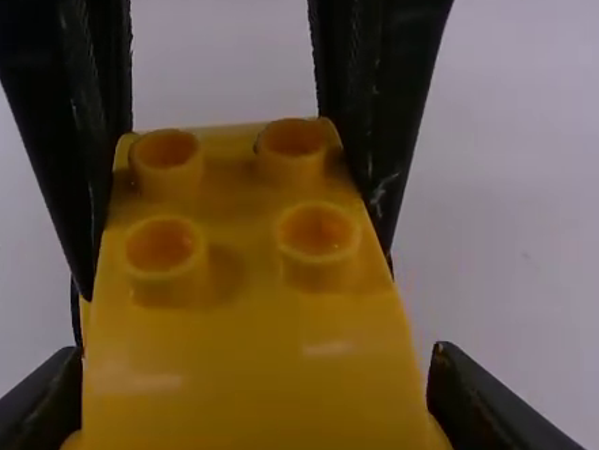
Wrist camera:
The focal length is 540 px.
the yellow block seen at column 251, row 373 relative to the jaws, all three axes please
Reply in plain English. Looks like 1 millimetre to the left, 32 millimetres up and 30 millimetres back.
